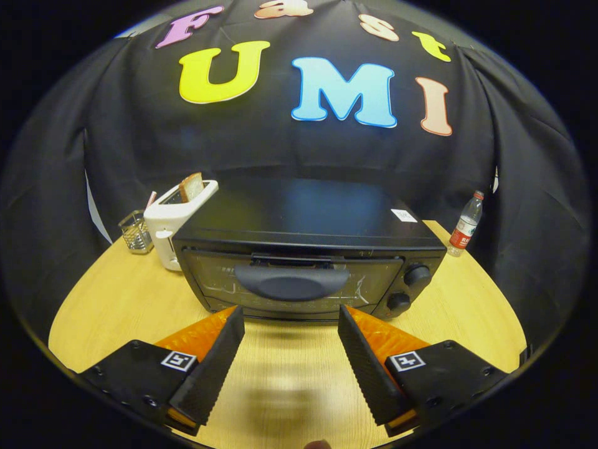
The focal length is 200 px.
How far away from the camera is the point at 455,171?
68.8 cm

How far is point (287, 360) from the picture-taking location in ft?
0.721

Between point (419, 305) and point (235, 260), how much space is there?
0.340m

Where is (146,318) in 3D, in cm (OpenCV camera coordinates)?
(-26.2, 18.0, 23.9)

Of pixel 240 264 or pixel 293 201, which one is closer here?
pixel 240 264

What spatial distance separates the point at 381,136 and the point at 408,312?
65.2cm

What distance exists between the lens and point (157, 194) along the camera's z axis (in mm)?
665

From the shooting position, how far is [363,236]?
0.675 feet

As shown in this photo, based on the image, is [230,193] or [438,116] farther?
[438,116]

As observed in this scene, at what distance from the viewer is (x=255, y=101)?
547mm

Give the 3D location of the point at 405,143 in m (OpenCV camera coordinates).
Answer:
(0.405, -0.360, 0.648)

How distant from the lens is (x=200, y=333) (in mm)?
94

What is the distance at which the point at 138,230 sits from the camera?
1.330 feet

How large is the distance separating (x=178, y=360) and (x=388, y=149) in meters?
0.816

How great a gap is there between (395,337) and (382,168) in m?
0.732

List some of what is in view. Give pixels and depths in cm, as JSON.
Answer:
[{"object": "small white sticker", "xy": [403, 216], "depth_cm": 25.7}, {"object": "tabletop", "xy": [129, 299], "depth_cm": 26.2}]

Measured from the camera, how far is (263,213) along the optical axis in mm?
242

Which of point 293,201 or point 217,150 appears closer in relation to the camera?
point 293,201
